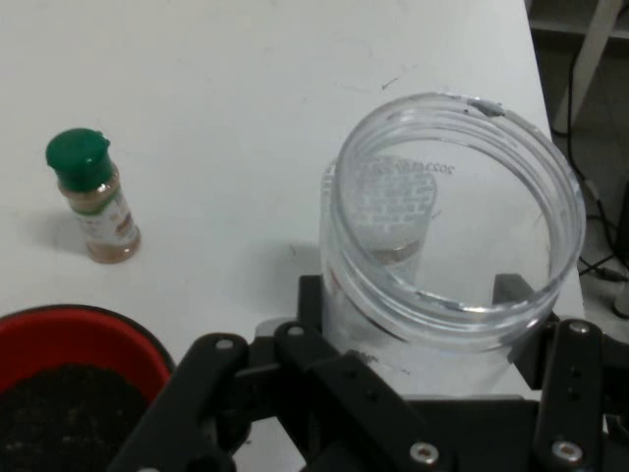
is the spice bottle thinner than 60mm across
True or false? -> true
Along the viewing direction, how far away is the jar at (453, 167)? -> about 185mm
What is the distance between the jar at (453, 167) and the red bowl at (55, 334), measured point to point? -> about 270mm
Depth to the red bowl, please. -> about 353mm
